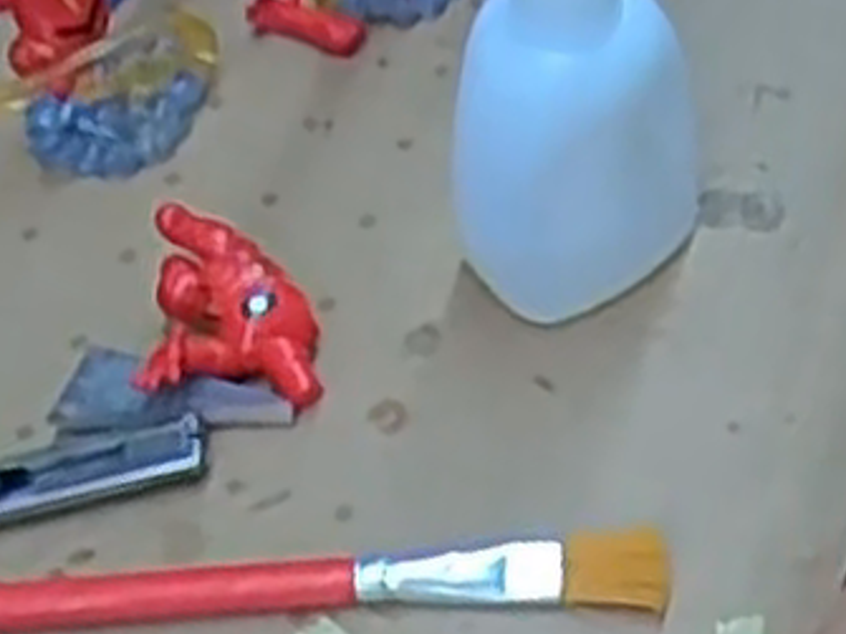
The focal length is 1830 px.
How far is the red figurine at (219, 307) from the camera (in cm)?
32.4
